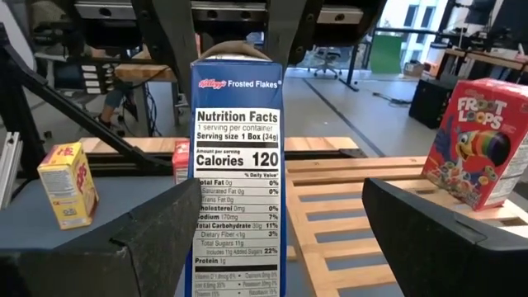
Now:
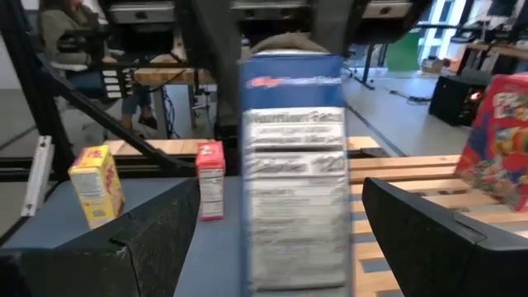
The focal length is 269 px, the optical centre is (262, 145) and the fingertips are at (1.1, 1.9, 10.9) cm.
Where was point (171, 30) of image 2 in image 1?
[137, 26]
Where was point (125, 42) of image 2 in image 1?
[90, 37]
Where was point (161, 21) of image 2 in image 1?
[124, 19]
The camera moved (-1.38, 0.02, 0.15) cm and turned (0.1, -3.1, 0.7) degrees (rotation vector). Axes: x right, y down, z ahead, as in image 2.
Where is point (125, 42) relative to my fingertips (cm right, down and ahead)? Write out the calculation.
Same point in image 1: (90, 37)
Lens distortion: small, but the parallax is too slight for a reliable depth
Estimated depth ≈ 16.9 cm
Right of the camera ≈ -8.7 cm
Down from the camera ≈ -6.6 cm
From the fingertips = (right, down, depth) - fingertips = (-8.7, -6.6, 16.9) - (1.1, 1.9, 10.9) = (-9.8, -8.5, 6.0) cm
Between the fingers? no
